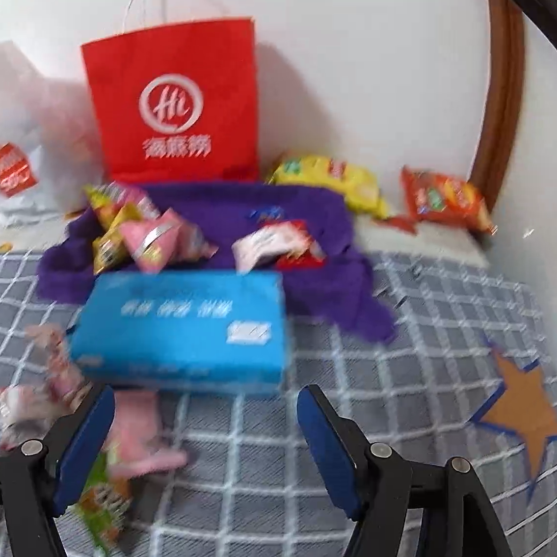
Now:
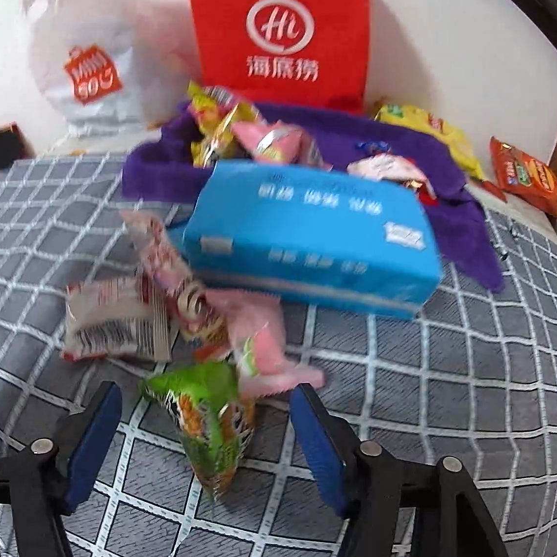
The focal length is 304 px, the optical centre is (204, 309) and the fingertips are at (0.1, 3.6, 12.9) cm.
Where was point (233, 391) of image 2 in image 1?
[101, 476]
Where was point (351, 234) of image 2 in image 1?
[195, 341]
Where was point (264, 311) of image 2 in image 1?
[133, 409]
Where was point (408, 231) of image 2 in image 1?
[254, 326]
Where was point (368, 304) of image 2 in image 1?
[230, 389]
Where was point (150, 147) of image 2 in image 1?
[56, 252]
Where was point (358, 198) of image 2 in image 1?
[210, 301]
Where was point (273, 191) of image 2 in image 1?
[135, 307]
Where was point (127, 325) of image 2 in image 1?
[41, 422]
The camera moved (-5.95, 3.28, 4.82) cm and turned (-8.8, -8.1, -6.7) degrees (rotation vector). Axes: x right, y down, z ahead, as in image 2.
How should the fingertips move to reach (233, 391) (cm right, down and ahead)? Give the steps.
Match in image 1: (101, 476)
Lens distortion: too large to triangulate
Depth by eye ≈ 12.5 cm
Right of the camera = (x - centre x) × depth / focal length = (233 - 204) × 12.5 / 304 = 1.2 cm
Down from the camera = (y - centre y) × depth / focal length = (391 - 309) × 12.5 / 304 = 3.4 cm
From the fingertips = (right, down, depth) - fingertips = (1.2, 3.4, 12.5) - (0.1, 3.6, 12.9) = (1.1, -0.2, -0.4) cm
Between the fingers? yes
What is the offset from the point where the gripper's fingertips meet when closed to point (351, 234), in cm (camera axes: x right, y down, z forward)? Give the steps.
Match in image 1: (195, 341)
Lens distortion: too large to triangulate
Depth by eye ≈ 15.0 cm
Right of the camera ≈ 8.1 cm
Down from the camera ≈ -4.1 cm
From the fingertips = (right, down, depth) - fingertips = (8.1, -4.1, 15.0) - (0.1, 3.6, 12.9) = (8.0, -7.7, 2.1) cm
Between the fingers? no
